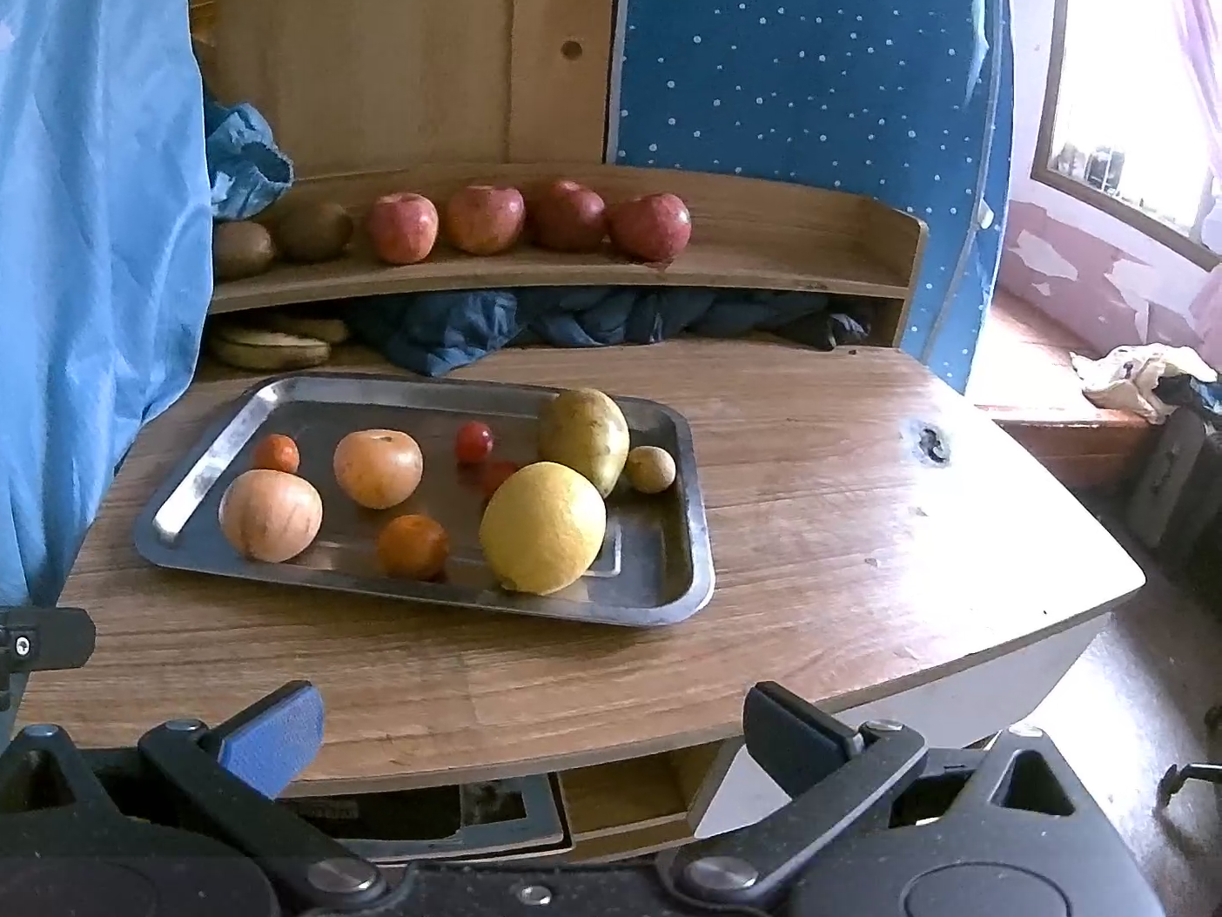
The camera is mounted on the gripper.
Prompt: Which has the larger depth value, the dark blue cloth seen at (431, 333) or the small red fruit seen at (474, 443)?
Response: The dark blue cloth is deeper.

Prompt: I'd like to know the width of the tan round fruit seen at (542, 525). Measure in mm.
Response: I'd estimate 59 mm.

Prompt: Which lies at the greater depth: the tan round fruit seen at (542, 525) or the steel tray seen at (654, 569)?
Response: The steel tray is farther.

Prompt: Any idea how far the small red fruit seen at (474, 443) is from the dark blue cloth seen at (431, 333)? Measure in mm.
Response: It comes to 151 mm.

